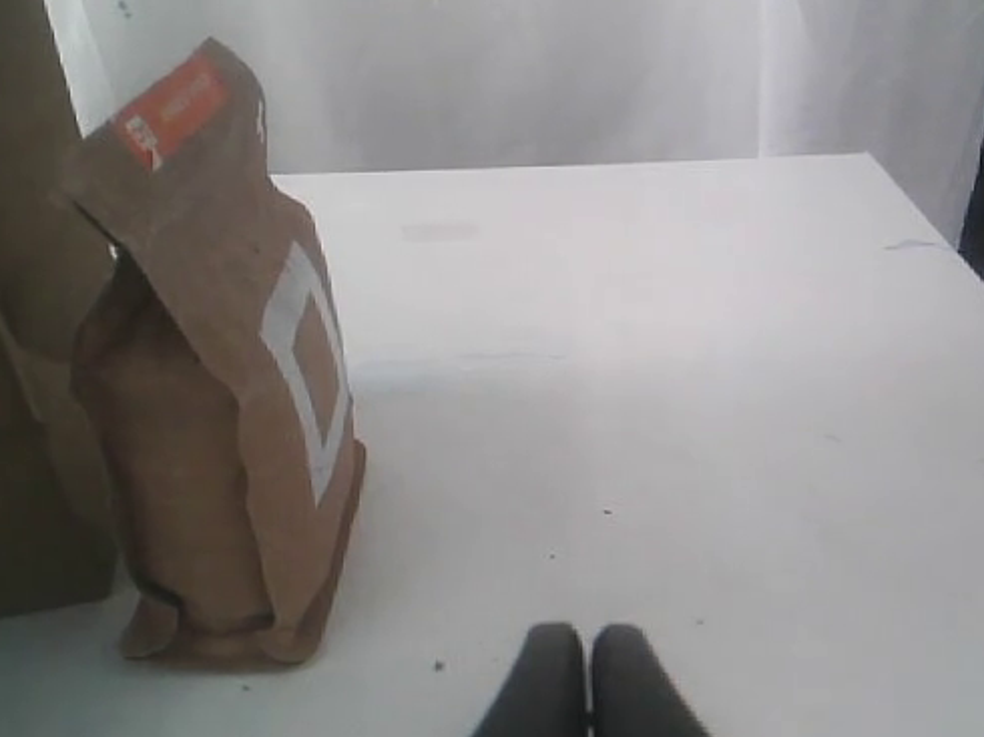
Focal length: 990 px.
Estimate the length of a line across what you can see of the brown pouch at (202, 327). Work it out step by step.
Physical span ~ 18.3 cm
Endpoints: (157, 83), (263, 654)
Span in pixels = sqrt((263 - 157)**2 + (654 - 83)**2) = 581 px
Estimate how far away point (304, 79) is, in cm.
75.5
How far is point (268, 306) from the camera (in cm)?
30.4
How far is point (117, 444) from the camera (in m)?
0.292
